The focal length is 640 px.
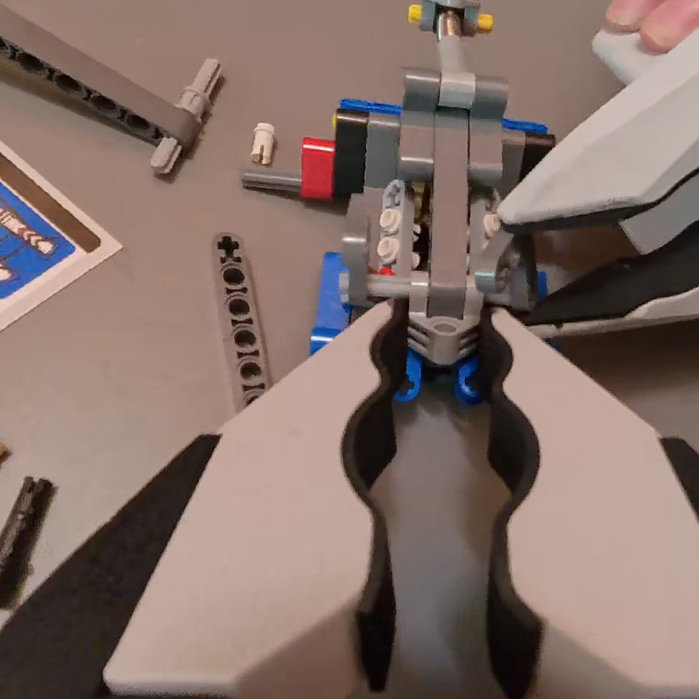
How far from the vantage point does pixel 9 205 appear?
6.37 inches

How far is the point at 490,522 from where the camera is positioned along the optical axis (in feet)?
0.509

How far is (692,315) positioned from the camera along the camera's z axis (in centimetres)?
13.7

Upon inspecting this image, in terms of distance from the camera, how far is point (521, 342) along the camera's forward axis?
11.5cm

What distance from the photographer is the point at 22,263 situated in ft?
0.515

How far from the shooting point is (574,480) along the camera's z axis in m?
0.083

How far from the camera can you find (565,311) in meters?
0.136

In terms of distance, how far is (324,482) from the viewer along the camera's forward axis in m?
0.088

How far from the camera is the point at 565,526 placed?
7.7 cm
